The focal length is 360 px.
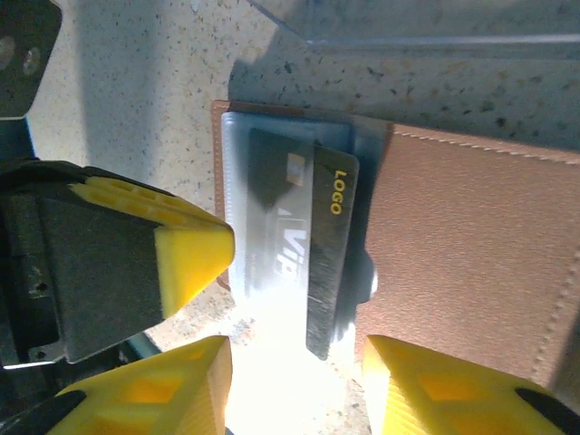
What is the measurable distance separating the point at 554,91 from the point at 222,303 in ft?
0.649

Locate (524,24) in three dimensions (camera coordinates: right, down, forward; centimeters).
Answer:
(5.7, -4.8, 8.5)

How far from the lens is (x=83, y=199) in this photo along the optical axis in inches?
4.56

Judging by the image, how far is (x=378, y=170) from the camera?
0.124 metres

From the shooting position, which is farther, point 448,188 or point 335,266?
point 335,266

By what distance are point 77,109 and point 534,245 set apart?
38.3 cm

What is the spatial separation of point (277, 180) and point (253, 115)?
0.096ft

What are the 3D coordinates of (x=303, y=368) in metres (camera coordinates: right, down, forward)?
(0.006, 0.076, 0.184)

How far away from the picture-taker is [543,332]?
9.9 centimetres

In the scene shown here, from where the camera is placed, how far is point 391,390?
0.224 feet

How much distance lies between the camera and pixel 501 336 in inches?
4.25

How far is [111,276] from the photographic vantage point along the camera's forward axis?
0.118 m

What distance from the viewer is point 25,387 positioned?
0.352 metres

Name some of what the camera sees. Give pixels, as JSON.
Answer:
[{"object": "clear plastic box", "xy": [417, 23]}]

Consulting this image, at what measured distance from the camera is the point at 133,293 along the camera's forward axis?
0.397 ft

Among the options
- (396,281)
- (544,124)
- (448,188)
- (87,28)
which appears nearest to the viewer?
(544,124)

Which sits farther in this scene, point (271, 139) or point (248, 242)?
point (248, 242)

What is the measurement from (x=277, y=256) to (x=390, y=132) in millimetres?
68
